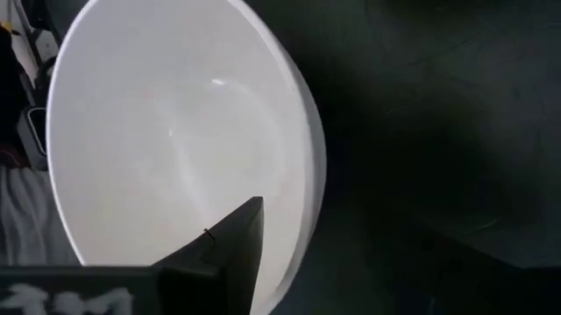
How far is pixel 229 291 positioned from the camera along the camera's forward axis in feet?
0.203

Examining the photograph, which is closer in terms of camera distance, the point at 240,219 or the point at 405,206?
the point at 240,219

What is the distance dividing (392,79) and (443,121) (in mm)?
31

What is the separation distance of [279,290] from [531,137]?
120 mm

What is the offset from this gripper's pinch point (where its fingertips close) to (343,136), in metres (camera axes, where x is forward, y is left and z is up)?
(0.044, -0.023, 0.032)

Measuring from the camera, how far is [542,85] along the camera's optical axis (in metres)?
0.114

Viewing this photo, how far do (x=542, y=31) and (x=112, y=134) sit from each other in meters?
0.203

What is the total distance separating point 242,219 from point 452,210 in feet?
0.350

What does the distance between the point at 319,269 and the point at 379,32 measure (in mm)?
136

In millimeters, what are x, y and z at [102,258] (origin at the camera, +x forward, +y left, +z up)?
(139, 88, -49)

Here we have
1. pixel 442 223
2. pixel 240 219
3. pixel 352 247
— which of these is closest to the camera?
pixel 240 219

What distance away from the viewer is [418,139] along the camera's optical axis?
5.39 inches

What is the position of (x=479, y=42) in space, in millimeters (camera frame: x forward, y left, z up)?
(121, -86, 51)

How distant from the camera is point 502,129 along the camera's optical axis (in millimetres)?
122

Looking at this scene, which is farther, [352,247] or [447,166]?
[352,247]

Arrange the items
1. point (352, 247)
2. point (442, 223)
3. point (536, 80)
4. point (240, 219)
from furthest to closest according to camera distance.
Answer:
point (352, 247)
point (442, 223)
point (536, 80)
point (240, 219)

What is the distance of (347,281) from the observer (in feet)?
0.539

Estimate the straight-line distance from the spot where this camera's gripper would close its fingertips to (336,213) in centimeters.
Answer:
5.8

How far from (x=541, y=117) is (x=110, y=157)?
20.4 centimetres

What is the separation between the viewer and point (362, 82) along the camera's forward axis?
5.73 inches

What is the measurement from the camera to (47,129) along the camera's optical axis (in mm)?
141

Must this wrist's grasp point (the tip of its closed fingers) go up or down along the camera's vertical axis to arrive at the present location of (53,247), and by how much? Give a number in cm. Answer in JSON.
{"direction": "down", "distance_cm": 10.2}

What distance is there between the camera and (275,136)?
15.2 centimetres

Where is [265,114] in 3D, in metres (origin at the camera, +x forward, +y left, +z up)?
(0.152, 0.009, 0.025)

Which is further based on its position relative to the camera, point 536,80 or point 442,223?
point 442,223

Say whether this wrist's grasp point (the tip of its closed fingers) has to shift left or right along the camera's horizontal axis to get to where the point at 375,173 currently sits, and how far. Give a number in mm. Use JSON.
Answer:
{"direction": "right", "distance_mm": 39}

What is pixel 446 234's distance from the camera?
0.449 feet
